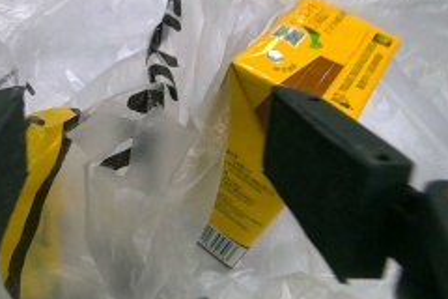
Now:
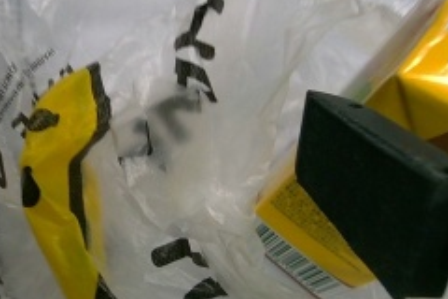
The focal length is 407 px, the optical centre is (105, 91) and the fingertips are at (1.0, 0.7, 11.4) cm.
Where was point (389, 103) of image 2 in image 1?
[231, 83]
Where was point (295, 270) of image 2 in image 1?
[208, 242]
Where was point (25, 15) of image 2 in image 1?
out of view
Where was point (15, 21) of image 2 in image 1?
out of view
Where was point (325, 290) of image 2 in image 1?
[230, 257]
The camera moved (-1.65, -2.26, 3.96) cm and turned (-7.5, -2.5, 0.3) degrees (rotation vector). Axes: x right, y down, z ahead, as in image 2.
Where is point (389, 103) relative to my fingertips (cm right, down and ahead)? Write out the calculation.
In image 1: (231, 83)
Lens distortion: small
With the camera's turn undone = (231, 83) rotated by (7.5, 2.5, -0.3) degrees = (252, 28)
Shift in x = 252 − 389 = -137 px
Pixels from centre = 252 − 105 = 147 px
Depth = (focal length × move right − pixels from centre × move ahead) ÷ shift = (407 × (-1.65) − 147 × 3.96) ÷ (-137) = (-671.55 − 582.12) ÷ (-137) = -1253.67 ÷ (-137) = 9.2 cm
Right of the camera = (x − centre x) × depth ÷ focal length = (389 − 105) × 9.2 ÷ 407 = 6.4 cm
Down from the camera = (y − centre y) × depth ÷ focal length = (103 − 91) × 9.2 ÷ 407 = 0.3 cm
From the fingertips = (right, down, depth) − fingertips = (6.4, 0.3, 9.2) − (1.0, 0.7, 11.4) = (5.4, -0.4, -2.2) cm
Would the fingertips close on that exact spot? no
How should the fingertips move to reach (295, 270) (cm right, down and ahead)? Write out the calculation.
In image 1: (208, 242)
Lens distortion: small
With the camera's turn undone = (208, 242) rotated by (7.5, 2.5, -0.3) degrees = (223, 185)
Shift in y = 185 − 270 = -85 px
Pixels from centre = 185 − 91 = 94 px
Depth = (focal length × move down − pixels from centre × move ahead) ÷ shift = (407 × (-2.26) − 94 × 3.96) ÷ (-85) = (-919.82 − 372.24) ÷ (-85) = -1292.06 ÷ (-85) = 15.2 cm
Right of the camera = (x − centre x) × depth ÷ focal length = (295 − 105) × 15.2 ÷ 407 = 7.1 cm
Down from the camera = (y − centre y) × depth ÷ focal length = (270 − 91) × 15.2 ÷ 407 = 6.7 cm
From the fingertips = (right, down, depth) − fingertips = (7.1, 6.7, 15.2) − (1.0, 0.7, 11.4) = (6.1, 6.0, 3.8) cm
Would the fingertips close on that exact spot? no
